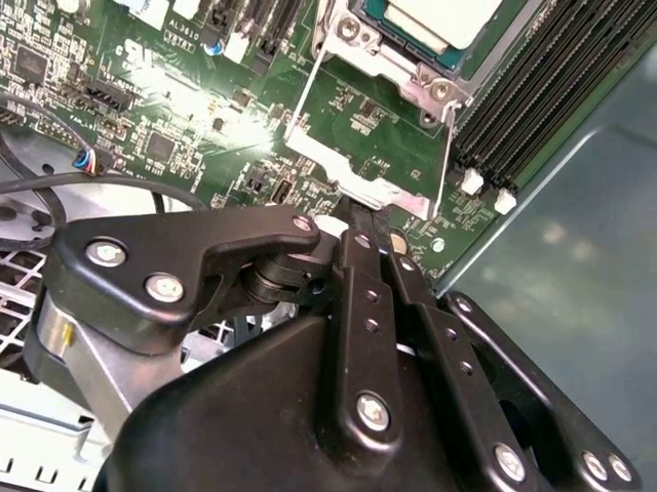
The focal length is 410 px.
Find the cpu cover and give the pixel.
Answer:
(345, 174)

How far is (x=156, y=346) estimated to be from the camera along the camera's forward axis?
0.227 ft

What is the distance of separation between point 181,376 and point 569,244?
0.533ft

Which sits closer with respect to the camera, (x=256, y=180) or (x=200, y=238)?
(x=200, y=238)

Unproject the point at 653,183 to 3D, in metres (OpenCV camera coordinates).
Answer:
(0.118, -0.022, 0.145)

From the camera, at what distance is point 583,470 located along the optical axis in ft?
0.251

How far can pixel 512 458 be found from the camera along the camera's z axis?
0.066 meters

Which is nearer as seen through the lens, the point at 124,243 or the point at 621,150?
the point at 124,243

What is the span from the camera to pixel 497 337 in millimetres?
110

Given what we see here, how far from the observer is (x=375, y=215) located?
0.513 feet

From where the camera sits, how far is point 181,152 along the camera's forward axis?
190 mm

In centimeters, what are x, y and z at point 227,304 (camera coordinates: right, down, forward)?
(-2.5, 1.5, 10.3)

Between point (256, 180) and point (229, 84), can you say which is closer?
point (229, 84)

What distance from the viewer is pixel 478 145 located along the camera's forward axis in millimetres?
187

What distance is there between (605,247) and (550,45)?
86 millimetres

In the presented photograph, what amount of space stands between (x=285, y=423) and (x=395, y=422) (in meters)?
0.017

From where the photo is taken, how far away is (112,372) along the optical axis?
0.065 meters

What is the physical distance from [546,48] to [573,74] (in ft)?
0.057
